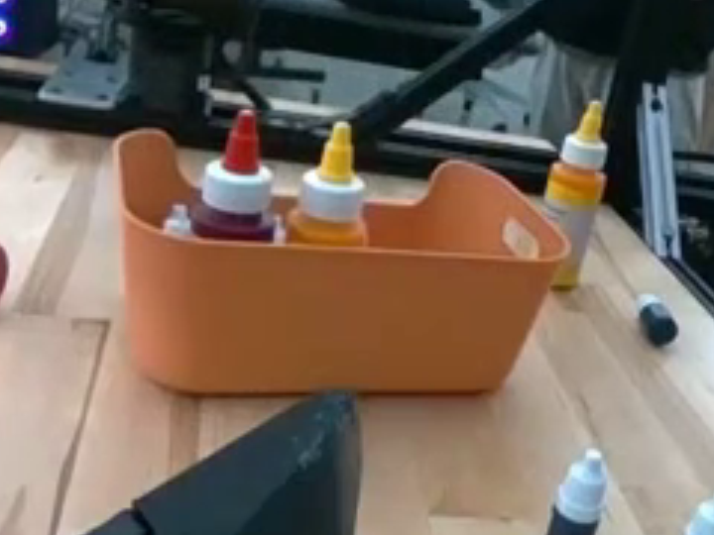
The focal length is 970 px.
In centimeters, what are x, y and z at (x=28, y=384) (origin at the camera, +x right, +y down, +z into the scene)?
(-13.9, 5.1, 44.8)

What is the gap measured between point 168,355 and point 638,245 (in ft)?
1.288

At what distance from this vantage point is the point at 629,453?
454 mm

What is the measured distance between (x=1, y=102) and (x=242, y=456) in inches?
27.91

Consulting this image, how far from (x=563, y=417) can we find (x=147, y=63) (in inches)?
17.54

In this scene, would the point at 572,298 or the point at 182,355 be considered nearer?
the point at 182,355

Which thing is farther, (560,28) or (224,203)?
(560,28)

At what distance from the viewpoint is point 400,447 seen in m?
0.437

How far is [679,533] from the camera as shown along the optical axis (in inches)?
15.83

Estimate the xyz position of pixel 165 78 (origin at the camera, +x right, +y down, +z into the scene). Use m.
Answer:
(-0.140, -0.142, 0.761)

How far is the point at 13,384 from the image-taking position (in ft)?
1.465

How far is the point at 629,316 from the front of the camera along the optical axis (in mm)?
578

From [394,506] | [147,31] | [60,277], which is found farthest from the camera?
[147,31]

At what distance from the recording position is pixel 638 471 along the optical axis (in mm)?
439

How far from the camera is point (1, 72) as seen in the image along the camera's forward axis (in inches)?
31.30

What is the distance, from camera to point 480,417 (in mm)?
465

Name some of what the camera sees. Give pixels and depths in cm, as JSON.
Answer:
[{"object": "tray", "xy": [331, 289], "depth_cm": 43.1}]

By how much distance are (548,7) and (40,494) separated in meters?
0.549
